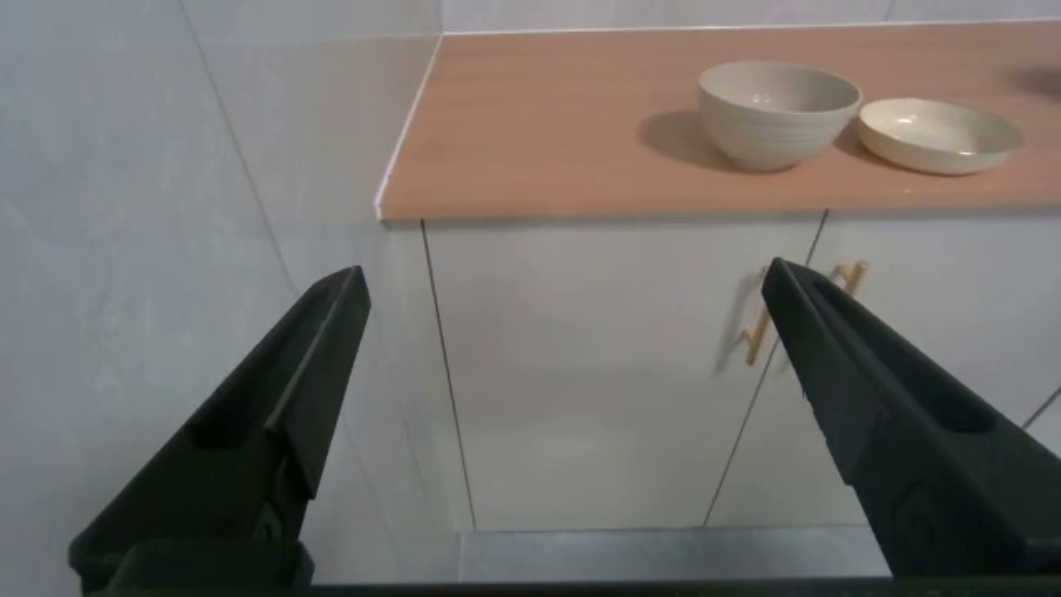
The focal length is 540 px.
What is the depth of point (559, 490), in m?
0.830
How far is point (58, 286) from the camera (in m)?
0.152
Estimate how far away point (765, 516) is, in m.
0.926
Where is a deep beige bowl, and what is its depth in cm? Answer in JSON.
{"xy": [776, 113], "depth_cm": 44.9}
